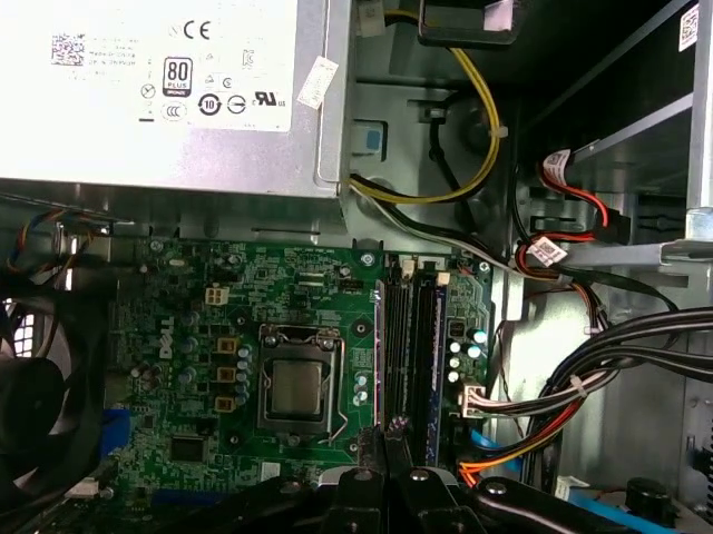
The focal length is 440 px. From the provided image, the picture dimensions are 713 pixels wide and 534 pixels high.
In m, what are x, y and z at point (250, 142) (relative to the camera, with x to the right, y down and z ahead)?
(-0.032, -0.040, 0.134)

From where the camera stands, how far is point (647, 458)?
296mm

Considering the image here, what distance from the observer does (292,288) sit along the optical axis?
10.90 inches

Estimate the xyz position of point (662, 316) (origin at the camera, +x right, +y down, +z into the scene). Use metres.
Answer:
(0.145, 0.021, 0.207)

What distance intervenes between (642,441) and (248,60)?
33.2 cm

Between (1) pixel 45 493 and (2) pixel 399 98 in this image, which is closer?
(1) pixel 45 493

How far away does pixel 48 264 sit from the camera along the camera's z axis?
0.218 meters

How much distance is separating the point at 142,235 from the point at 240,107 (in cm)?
18.1

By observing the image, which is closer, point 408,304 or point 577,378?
point 577,378

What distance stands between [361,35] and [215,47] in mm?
91

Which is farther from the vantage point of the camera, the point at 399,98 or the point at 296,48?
the point at 399,98

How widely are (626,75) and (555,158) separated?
0.161 ft

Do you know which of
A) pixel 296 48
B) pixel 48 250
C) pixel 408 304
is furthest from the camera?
pixel 408 304

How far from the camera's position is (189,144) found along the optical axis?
0.134 metres

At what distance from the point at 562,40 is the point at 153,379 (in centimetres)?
29.5

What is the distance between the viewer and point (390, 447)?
128 mm

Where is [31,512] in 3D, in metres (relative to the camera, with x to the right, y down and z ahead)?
(-0.135, 0.100, 0.182)

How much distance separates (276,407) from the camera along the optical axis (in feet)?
0.888

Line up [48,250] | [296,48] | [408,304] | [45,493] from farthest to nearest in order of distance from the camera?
[408,304] → [48,250] → [45,493] → [296,48]

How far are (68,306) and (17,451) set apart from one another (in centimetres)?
6.7

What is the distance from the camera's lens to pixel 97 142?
0.134 meters

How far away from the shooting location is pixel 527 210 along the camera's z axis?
0.282 meters

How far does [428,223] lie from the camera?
286mm
